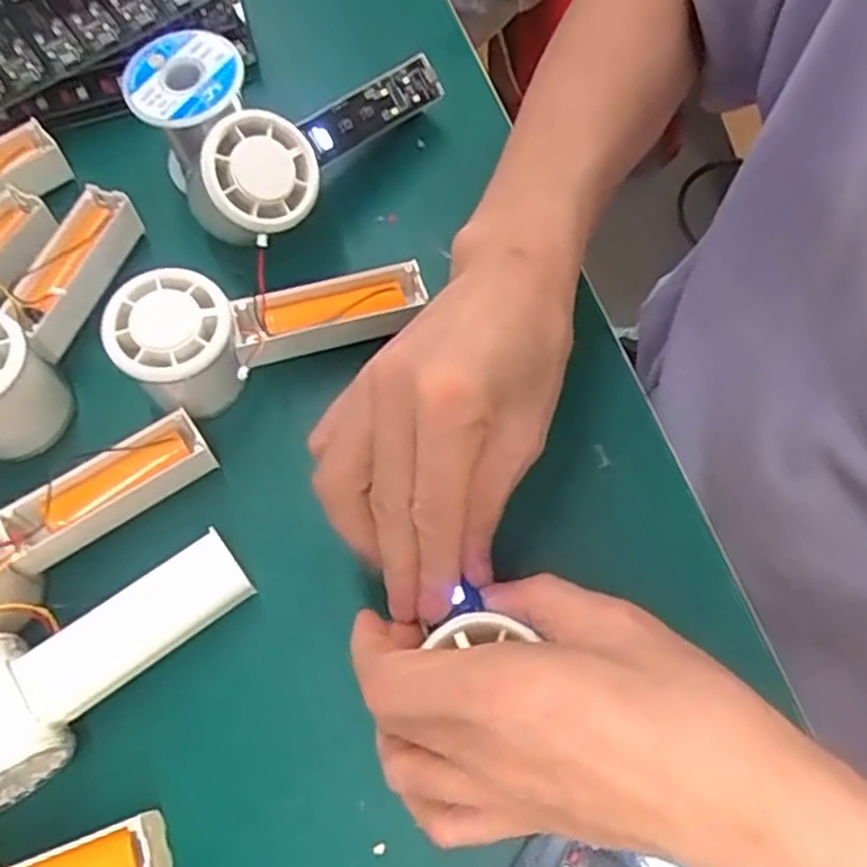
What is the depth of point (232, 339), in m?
0.35
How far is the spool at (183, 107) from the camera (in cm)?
40.8
